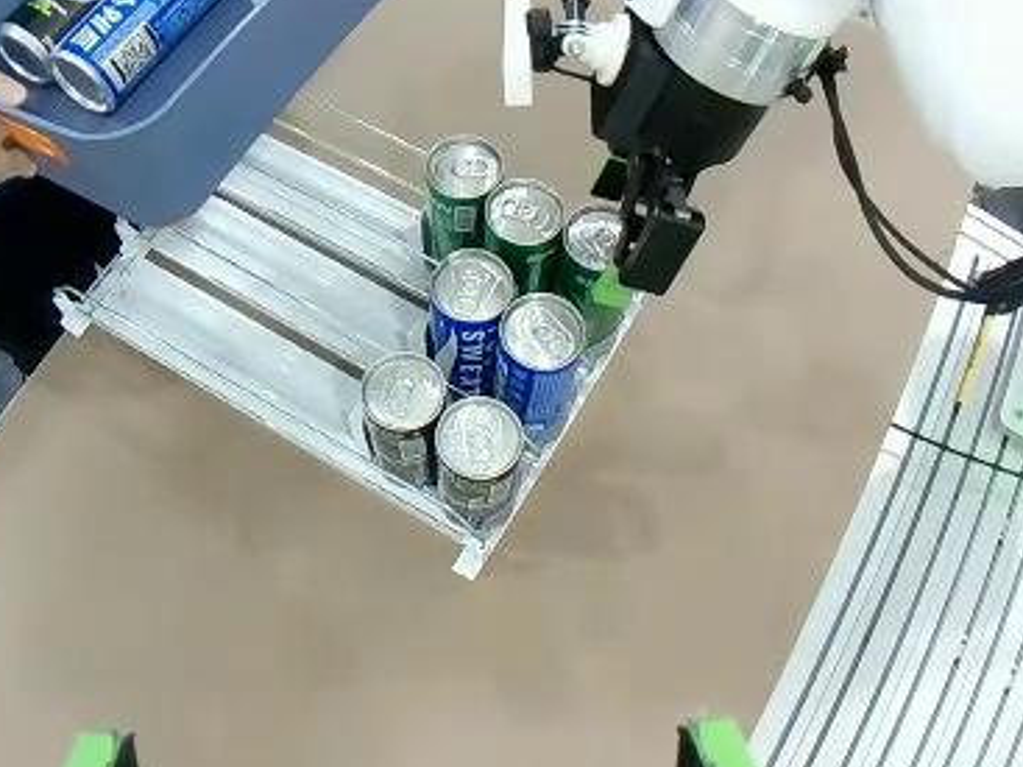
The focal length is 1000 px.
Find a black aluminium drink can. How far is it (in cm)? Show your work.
Pixel: (402, 383)
Opposite edges: (363, 411), (435, 421)
Span in the image = sqrt((435 - 363)^2 + (421 - 411)^2) = 73 px
True span: about 4.3 cm
Distance from the camera = focal length * true span / span in the image = 1000 * 4.3 / 73 = 58.9 cm
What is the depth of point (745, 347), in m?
0.74
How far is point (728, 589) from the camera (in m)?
0.68
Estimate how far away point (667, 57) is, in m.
0.47
